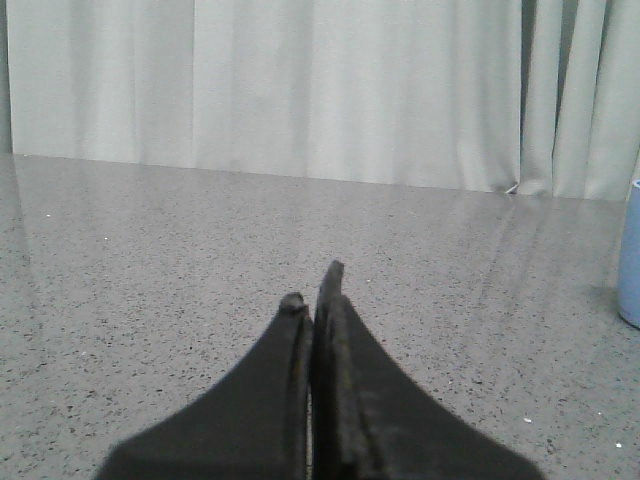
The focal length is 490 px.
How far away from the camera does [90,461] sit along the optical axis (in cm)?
21.4

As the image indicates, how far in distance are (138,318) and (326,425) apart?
0.927ft

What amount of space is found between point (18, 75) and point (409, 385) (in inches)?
33.65

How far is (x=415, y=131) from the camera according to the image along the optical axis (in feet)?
2.518

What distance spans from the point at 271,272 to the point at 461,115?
0.471 meters

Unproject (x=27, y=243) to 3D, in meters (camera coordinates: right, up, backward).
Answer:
(-0.265, -0.023, -0.446)

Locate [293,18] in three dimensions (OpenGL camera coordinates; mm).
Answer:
(-40, 289, -715)

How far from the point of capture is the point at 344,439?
6.5 centimetres

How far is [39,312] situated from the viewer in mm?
332

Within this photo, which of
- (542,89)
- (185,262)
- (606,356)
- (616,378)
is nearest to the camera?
(616,378)

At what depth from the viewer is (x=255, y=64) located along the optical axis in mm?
734

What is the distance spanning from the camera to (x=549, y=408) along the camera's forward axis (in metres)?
0.274

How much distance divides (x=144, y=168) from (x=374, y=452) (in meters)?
0.772

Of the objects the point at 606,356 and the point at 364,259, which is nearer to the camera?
the point at 606,356

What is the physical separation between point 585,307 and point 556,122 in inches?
17.76

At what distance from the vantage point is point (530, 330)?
14.09 inches

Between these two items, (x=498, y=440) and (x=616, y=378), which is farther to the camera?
(x=616, y=378)

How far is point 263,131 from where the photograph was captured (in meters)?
0.769

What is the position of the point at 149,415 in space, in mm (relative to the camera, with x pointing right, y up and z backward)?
(-85, -98, -245)

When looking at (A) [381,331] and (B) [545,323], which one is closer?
(A) [381,331]

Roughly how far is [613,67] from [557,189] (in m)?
0.195

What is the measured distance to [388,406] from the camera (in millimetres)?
68

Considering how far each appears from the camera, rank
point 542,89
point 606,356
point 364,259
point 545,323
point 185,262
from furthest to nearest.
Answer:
point 542,89, point 364,259, point 185,262, point 545,323, point 606,356
